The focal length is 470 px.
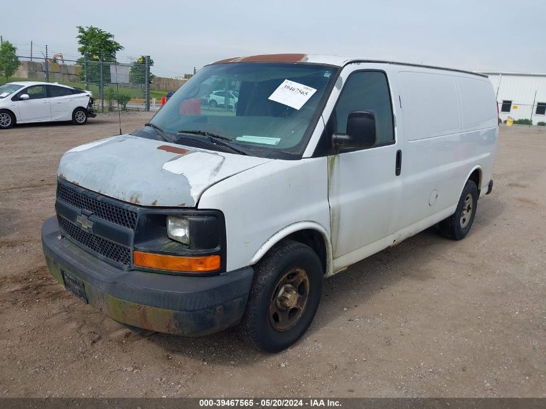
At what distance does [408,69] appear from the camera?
15.2ft

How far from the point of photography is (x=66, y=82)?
2763 centimetres

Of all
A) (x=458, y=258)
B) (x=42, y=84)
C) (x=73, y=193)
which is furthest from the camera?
(x=42, y=84)

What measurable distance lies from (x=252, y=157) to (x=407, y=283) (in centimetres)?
252

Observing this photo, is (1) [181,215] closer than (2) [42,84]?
Yes

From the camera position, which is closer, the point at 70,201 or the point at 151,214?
the point at 151,214

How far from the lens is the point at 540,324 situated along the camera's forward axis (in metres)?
4.14

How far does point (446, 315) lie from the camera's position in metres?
4.23

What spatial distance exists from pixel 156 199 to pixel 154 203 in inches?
1.0

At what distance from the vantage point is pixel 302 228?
132 inches

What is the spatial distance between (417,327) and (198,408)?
2012 millimetres

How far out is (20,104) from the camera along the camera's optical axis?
15.0 meters

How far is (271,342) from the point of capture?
3.36 metres

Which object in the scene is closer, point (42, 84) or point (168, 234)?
point (168, 234)

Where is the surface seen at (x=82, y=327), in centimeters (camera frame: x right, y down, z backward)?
(-148, 96, -368)

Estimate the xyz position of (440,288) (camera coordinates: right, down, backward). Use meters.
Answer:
(1.70, 0.85, -4.80)

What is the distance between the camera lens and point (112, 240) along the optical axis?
3.00 meters

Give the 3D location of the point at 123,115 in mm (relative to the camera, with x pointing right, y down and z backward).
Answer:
(-6953, -4114, -21989)

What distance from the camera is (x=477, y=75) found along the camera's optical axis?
6.32m

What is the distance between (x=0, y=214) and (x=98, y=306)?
4042 mm

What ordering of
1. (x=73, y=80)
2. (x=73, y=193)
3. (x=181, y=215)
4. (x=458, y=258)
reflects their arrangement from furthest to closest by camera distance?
(x=73, y=80) > (x=458, y=258) > (x=73, y=193) > (x=181, y=215)

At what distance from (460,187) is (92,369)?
14.8 feet

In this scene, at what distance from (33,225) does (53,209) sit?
0.71 metres
